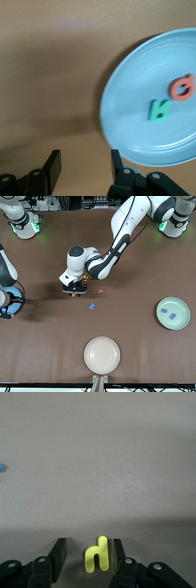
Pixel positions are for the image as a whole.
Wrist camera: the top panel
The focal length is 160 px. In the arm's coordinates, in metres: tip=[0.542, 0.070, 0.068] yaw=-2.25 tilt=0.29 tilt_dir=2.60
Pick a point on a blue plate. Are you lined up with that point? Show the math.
Blue plate: pixel (193, 49)
Where the gripper would land: (86, 120)
Error right in the image ≈ 0.136 m
Error up in the image ≈ 0.098 m
Image right, in the arm's axes = (cos(yaw), sin(yaw)) = (cos(-2.25), sin(-2.25)) = (-0.628, -0.778)
Image up, in the arm's axes = (-sin(yaw), cos(yaw)) = (0.778, -0.628)
Move = error right · image right + error up · image up = 0.136 · (-0.628, -0.778) + 0.098 · (0.778, -0.628) = (-0.009, -0.167) m
Target = tip + move = (0.542, 0.070) + (-0.009, -0.167) = (0.533, -0.097) m
Distance to move = √((-0.009)² + (-0.167)²) = 0.167 m
Lined up (within 0.02 m)? 0.167 ≥ 0.02, so no
